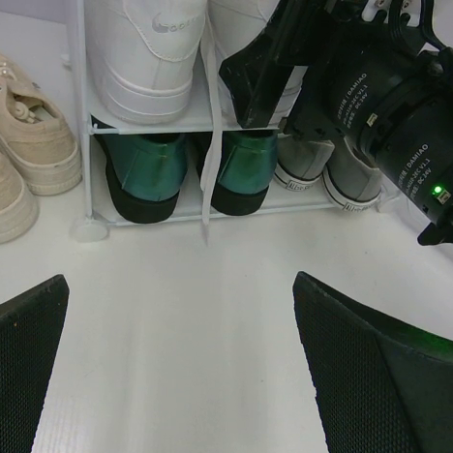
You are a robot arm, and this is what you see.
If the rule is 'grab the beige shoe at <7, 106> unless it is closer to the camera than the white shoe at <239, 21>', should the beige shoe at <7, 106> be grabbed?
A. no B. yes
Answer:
B
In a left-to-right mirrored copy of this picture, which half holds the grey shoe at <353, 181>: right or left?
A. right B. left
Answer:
B
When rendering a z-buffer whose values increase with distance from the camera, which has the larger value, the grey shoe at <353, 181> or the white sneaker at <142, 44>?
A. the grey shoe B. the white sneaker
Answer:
A
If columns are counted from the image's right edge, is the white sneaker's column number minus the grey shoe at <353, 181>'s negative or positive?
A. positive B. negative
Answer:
A
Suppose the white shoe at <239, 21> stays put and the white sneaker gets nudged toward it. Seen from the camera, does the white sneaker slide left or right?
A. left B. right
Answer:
B
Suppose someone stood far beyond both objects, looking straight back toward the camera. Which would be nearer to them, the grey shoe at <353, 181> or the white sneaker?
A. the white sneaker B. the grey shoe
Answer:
B
